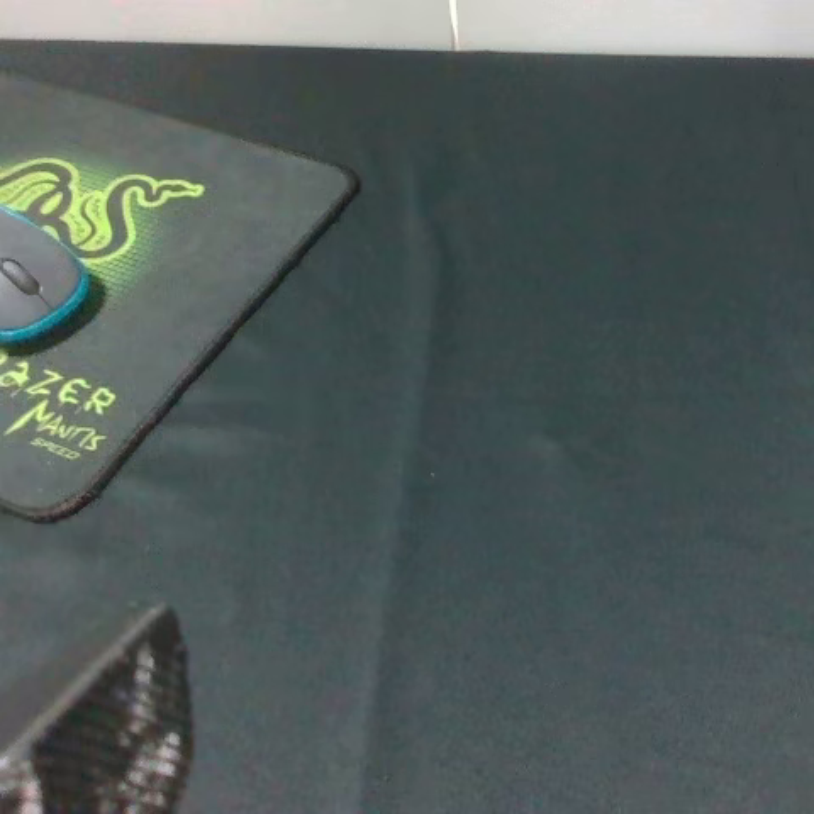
How distant is the mouse from the gripper fingertips? Tell me briefly. Answer: The mouse lies roughly 439 millimetres from the fingertips.
